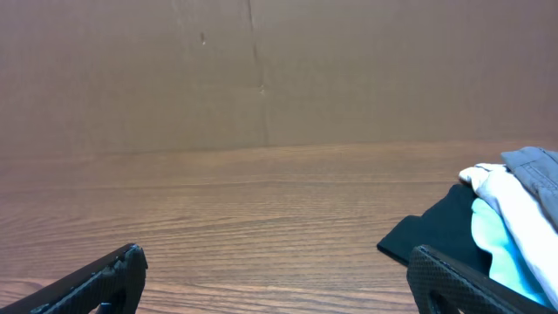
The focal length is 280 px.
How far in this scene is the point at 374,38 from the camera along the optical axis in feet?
1.698

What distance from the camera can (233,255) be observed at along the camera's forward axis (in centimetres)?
35.4

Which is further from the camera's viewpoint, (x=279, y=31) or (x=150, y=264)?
(x=279, y=31)

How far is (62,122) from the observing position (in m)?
0.673

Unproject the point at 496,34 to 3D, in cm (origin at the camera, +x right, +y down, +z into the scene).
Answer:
(38.8, -21.4, 49.3)

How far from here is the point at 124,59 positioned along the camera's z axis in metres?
0.586

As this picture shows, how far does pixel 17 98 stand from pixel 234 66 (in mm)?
530

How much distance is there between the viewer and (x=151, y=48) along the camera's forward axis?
56.9 cm

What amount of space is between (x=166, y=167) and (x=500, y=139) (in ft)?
2.283

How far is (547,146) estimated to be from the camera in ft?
1.731

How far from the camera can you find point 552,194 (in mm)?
282

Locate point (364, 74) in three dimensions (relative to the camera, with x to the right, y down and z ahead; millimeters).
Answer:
(170, -158, 548)

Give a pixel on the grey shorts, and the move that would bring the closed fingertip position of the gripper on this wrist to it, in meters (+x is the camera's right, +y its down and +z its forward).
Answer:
(536, 170), offset (0.298, -0.018, 0.226)

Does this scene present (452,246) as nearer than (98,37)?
Yes

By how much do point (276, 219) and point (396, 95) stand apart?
35.1 cm

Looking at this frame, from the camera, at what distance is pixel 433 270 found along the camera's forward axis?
81 millimetres

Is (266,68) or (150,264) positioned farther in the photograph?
(266,68)

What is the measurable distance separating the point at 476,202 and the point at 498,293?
1.207 ft
